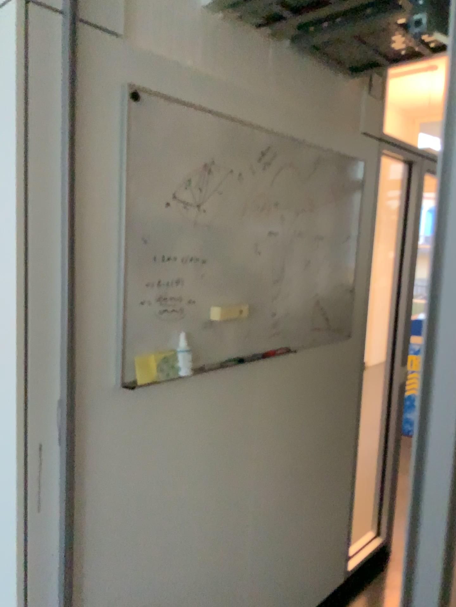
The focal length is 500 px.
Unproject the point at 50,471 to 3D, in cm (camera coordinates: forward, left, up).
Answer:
(117, 42, -41)

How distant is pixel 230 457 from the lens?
5.51 ft

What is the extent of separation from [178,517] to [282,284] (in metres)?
0.83

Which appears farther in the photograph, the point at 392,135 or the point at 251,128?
the point at 392,135

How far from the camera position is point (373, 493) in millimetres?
2719

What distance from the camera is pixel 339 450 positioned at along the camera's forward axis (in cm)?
228

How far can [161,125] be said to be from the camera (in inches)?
50.7

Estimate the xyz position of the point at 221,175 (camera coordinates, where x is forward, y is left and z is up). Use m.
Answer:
(1.47, 0.02, 0.36)

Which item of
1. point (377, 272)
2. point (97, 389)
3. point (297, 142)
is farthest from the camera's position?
point (377, 272)

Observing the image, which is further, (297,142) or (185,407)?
(297,142)

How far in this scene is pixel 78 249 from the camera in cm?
116

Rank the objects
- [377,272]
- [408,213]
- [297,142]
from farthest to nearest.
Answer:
1. [377,272]
2. [408,213]
3. [297,142]

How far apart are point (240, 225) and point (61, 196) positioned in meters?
0.60

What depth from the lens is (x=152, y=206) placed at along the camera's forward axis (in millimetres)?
1290

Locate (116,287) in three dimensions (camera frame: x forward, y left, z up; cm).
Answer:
(125, 28, 2)

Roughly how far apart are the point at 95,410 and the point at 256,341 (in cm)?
62

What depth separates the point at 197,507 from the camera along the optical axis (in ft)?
5.19

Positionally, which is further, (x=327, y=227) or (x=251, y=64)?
(x=327, y=227)

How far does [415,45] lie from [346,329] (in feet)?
3.63

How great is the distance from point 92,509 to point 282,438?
830mm

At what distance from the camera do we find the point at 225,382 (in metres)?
1.62

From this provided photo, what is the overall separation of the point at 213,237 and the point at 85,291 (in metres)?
0.45

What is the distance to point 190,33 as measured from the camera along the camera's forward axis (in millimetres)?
1372
